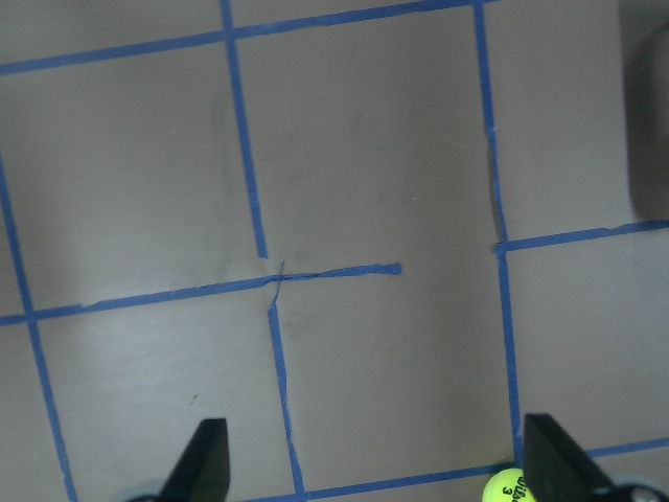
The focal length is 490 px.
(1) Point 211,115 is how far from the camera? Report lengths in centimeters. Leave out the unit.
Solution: 46.7
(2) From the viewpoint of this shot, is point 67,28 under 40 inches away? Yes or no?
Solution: yes
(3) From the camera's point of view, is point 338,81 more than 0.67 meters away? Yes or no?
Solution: no
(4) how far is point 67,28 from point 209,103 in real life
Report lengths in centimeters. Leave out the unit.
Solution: 14.9
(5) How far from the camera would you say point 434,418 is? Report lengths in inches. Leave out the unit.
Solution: 20.0
